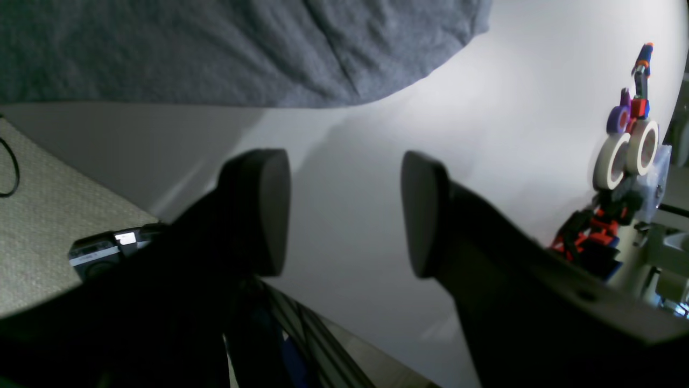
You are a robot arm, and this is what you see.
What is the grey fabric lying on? The grey fabric is lying on a white table.
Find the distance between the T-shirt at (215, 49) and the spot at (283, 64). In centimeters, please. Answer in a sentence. A string stretched from the T-shirt at (215, 49) to the spot at (283, 64) would measure 4.6 centimeters.
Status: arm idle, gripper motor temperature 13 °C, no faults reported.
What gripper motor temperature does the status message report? 13 °C
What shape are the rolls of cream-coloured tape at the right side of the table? Round, like rings
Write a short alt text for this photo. A gripper's dark jaws over a white table with grey cloth at the top and tape rolls and small coloured items at the right.
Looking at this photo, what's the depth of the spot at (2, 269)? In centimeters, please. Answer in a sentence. From the viewpoint of this photo, the spot at (2, 269) is 72.0 centimeters away.
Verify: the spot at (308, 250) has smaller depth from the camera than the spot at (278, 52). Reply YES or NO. NO.
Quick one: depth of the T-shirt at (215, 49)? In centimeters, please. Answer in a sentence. The T-shirt at (215, 49) is at a depth of 18.4 centimeters.
